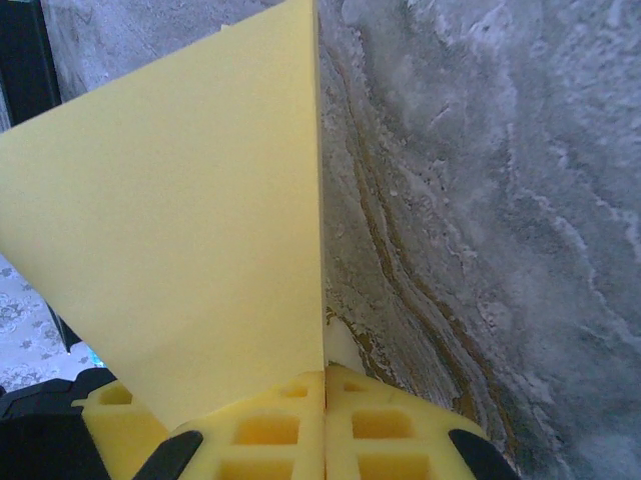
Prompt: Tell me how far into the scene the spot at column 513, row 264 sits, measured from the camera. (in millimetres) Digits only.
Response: 73

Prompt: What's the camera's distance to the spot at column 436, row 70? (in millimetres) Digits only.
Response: 76

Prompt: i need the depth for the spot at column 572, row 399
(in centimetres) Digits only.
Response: 7.0

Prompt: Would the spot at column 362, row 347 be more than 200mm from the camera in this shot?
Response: No

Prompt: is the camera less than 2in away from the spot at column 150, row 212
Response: No

